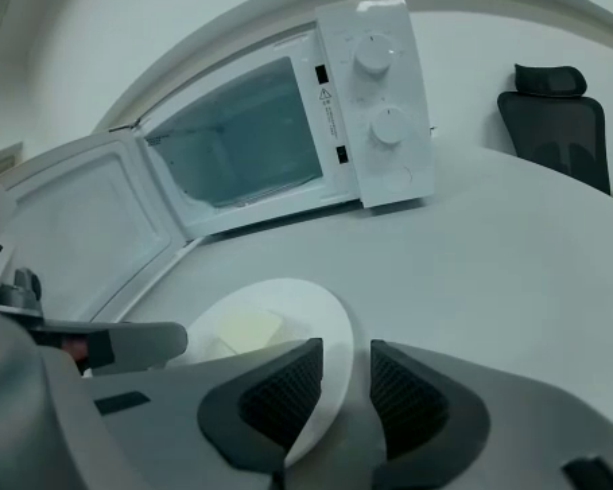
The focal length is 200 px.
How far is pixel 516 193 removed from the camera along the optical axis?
18.0 cm

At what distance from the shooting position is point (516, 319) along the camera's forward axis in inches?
3.28

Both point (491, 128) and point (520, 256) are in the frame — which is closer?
point (520, 256)

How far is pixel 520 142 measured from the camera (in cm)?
46.2

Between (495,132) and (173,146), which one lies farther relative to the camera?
(495,132)

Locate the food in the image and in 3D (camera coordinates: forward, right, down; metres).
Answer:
[240, 329], at (0.148, -0.051, 0.062)

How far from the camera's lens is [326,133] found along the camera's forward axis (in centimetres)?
23.5

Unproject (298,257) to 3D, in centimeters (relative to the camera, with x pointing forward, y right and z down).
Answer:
(24.1, -1.0, 1.5)

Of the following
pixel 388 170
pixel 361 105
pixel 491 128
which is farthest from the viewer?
pixel 491 128

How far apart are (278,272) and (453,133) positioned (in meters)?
0.939

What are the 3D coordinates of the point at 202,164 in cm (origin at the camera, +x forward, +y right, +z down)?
(44.6, -24.6, -18.2)

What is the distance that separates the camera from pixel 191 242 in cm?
41.4

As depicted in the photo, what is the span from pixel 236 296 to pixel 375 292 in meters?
0.115

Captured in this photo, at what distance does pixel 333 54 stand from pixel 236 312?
0.258 m

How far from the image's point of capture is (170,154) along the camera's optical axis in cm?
34.7

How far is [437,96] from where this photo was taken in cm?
60.7

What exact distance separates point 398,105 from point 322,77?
0.321ft

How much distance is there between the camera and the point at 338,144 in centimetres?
23.8
